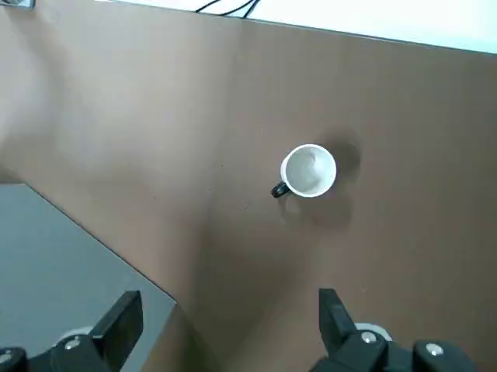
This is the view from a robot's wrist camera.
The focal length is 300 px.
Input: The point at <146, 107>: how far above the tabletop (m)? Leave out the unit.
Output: 0.000
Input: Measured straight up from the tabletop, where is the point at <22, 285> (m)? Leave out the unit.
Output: 0.246
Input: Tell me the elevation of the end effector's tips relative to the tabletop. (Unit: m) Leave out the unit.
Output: 0.468
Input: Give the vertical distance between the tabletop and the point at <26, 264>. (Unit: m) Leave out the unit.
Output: 0.210
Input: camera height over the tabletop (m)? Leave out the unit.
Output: 0.621
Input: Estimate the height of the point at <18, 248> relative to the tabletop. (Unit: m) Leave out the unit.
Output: 0.193
